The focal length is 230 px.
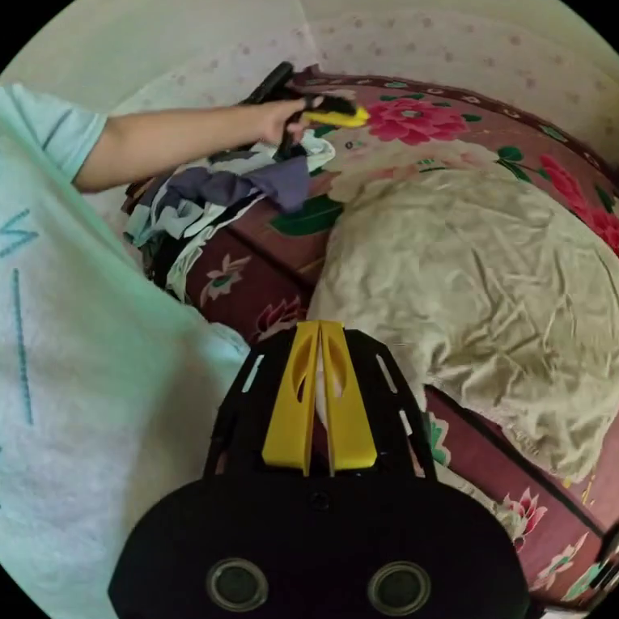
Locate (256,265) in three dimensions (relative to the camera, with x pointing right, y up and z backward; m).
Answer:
(-0.110, 0.092, -0.465)

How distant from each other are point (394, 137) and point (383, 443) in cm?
84.8

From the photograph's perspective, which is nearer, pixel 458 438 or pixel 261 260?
pixel 458 438

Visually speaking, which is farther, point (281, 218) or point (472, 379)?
point (281, 218)

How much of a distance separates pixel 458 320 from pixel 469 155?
560 millimetres

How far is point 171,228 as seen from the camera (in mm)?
484

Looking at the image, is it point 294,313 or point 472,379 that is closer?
point 472,379

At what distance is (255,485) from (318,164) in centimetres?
70.9

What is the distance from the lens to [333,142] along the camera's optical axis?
0.652 metres

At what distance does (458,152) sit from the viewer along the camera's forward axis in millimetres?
498

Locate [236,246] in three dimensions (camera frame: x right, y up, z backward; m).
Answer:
(-0.171, 0.150, -0.513)

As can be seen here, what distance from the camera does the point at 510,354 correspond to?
251 millimetres

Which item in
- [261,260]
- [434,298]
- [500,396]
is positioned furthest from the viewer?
[261,260]

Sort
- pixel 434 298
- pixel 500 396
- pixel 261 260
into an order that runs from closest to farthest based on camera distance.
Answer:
pixel 500 396 → pixel 434 298 → pixel 261 260

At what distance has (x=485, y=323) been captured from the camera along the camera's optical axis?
0.285m

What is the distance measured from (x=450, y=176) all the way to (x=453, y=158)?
120 millimetres

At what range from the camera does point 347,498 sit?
0.135ft

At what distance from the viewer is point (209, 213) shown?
0.539 m

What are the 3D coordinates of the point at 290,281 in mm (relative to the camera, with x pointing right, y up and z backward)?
(-35, 52, -422)

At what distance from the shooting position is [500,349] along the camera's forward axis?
26.0cm

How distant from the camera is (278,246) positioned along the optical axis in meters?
0.471

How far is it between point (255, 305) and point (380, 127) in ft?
2.521

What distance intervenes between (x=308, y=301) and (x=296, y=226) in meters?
0.194
